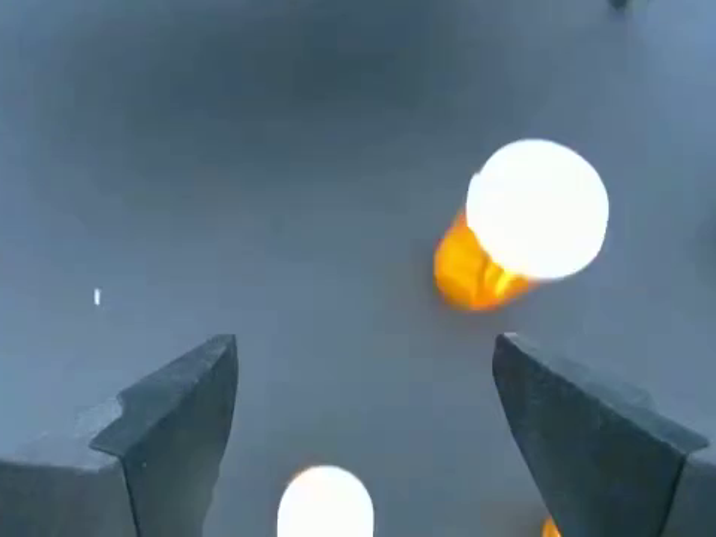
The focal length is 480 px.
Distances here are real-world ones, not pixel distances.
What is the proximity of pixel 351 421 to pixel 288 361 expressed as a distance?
0.036 meters

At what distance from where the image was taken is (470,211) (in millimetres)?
168

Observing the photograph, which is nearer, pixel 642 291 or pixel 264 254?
pixel 264 254

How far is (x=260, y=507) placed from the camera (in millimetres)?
185

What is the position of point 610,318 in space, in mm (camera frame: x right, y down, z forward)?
(119, 24, 237)

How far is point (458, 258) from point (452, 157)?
0.239 feet

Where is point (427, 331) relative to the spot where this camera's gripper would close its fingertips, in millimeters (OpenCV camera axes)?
(30, 8, 111)

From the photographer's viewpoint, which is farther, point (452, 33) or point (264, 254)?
point (452, 33)

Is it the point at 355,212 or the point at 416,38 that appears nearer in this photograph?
the point at 355,212

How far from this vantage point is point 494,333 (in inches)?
8.87

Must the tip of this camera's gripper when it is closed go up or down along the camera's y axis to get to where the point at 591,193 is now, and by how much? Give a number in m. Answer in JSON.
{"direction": "up", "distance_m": 0.047}

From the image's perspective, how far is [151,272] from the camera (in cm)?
20.9

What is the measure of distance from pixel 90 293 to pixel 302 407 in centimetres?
10.5

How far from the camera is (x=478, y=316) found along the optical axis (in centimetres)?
22.6

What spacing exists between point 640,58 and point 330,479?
0.297 m

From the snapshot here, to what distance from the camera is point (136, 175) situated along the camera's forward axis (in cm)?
22.3

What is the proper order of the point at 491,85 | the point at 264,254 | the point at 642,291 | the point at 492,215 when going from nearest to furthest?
the point at 492,215, the point at 264,254, the point at 642,291, the point at 491,85

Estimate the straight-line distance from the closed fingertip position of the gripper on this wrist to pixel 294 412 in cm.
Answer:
10.2

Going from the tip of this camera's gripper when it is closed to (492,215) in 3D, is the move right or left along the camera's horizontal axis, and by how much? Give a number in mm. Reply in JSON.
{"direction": "right", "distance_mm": 45}

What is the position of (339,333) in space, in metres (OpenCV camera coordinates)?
(-0.009, 0.029, 0.214)

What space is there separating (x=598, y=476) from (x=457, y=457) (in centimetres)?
13.8

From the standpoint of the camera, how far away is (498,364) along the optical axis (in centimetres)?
10.7

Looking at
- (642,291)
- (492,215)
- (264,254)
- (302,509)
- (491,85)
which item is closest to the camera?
(302,509)

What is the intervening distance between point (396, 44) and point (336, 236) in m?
0.123

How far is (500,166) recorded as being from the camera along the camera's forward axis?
0.581 ft

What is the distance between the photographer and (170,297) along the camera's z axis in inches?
8.15

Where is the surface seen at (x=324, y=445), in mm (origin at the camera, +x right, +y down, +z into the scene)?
(-14, 73, 197)
